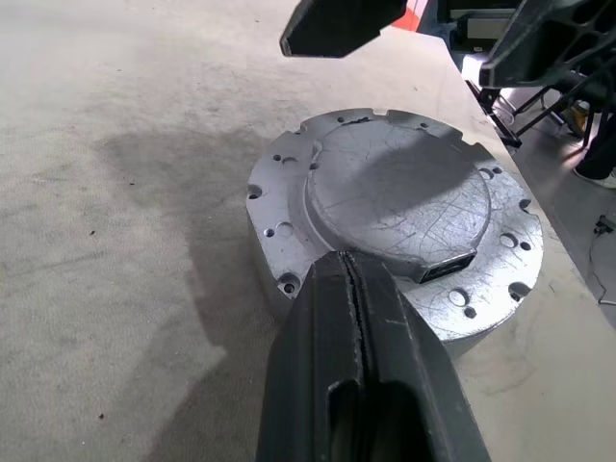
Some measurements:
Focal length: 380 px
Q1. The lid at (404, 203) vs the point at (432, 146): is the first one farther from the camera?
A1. no

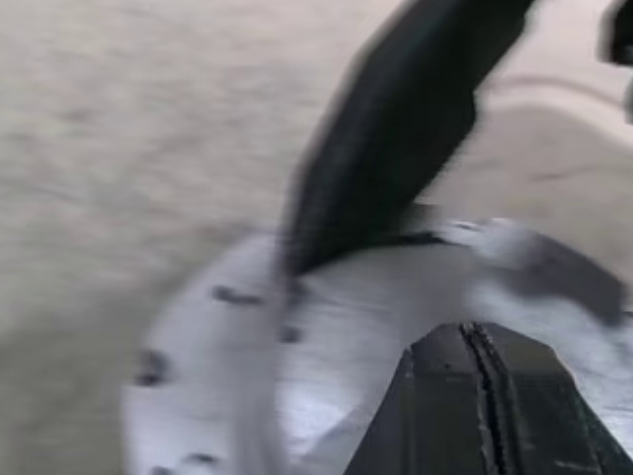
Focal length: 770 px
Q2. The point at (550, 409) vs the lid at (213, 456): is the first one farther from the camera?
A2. no

